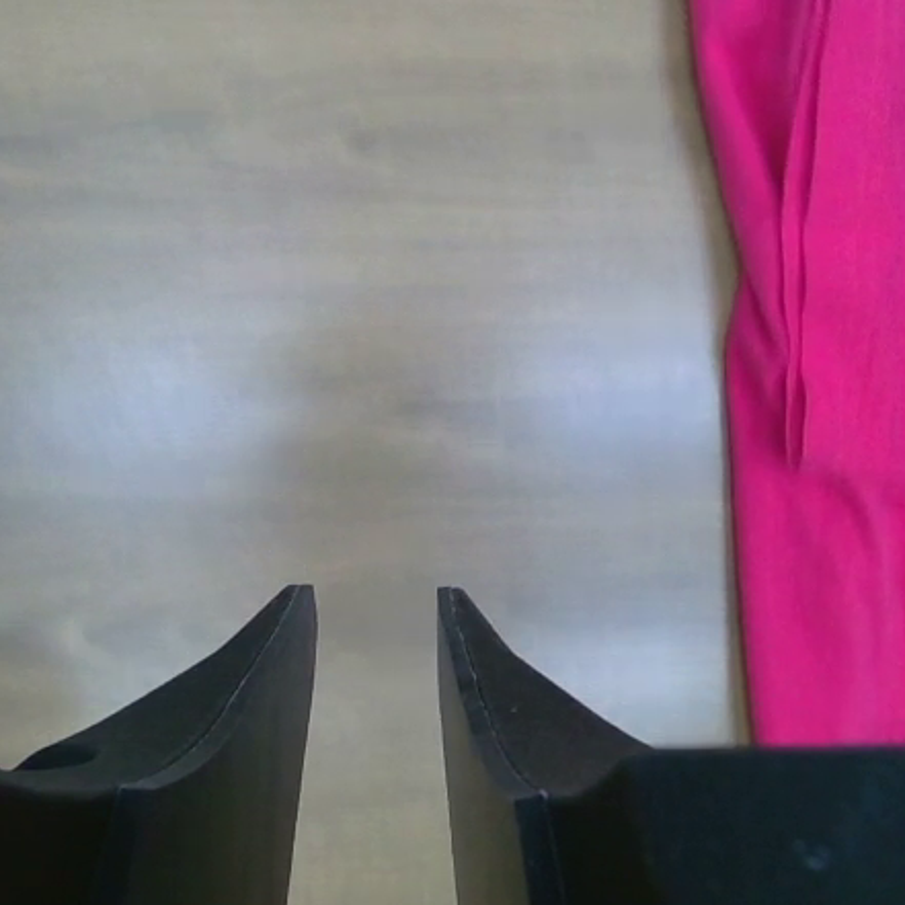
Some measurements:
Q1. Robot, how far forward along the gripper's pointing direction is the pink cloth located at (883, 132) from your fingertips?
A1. ~0.196 meters

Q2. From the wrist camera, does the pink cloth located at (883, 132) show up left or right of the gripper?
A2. right

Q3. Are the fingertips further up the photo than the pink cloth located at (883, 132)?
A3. no

